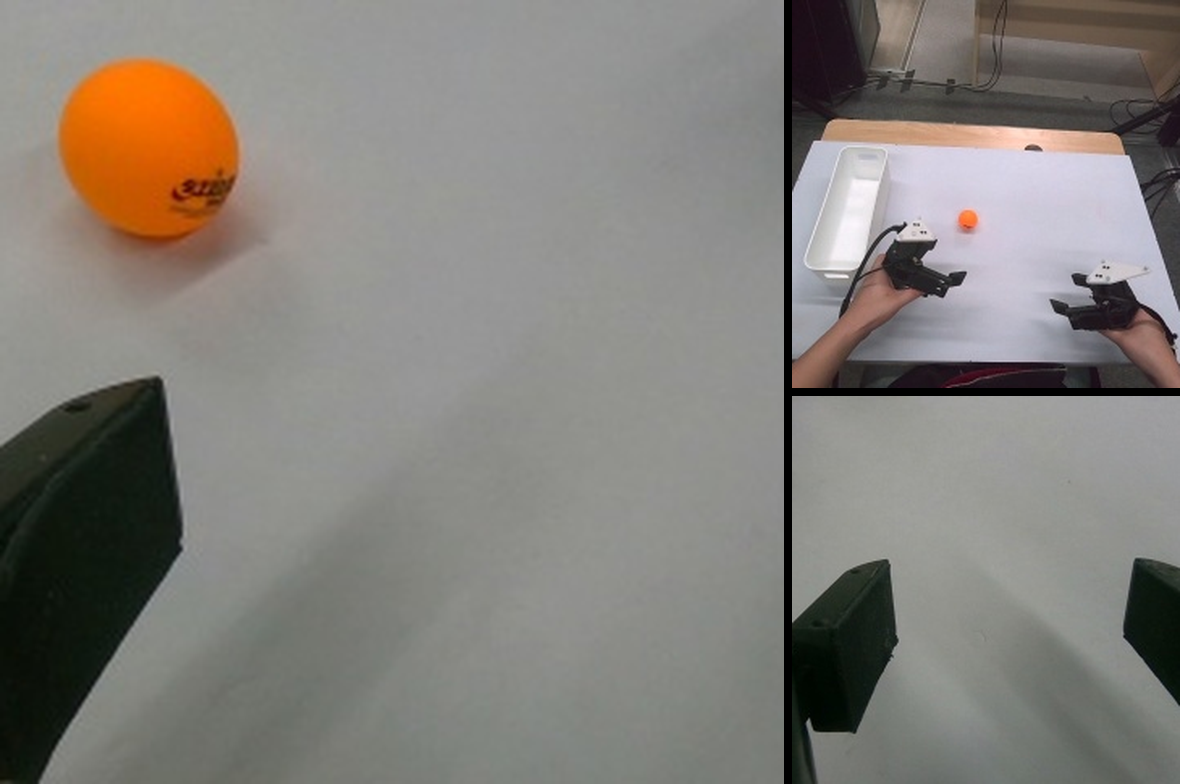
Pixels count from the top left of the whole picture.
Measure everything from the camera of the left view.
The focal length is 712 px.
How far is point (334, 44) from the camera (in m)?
0.237
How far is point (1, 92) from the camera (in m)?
0.196
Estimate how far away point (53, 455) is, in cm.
7.0
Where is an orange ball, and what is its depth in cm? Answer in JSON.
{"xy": [151, 148], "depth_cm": 15.6}
